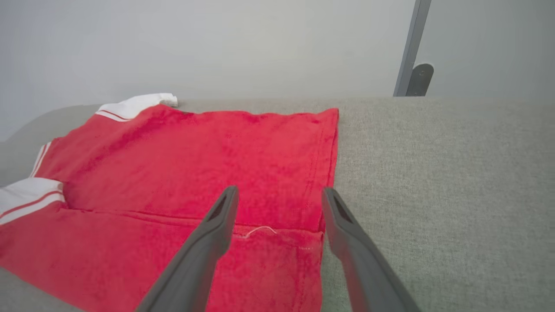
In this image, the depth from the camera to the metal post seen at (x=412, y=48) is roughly 414 millimeters.
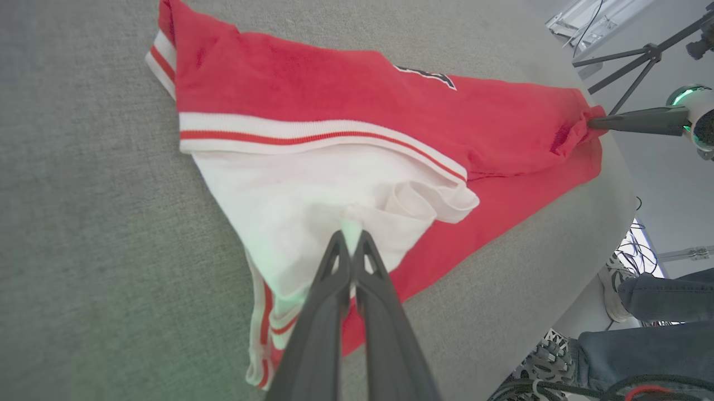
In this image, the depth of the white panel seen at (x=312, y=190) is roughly 131 millimeters.
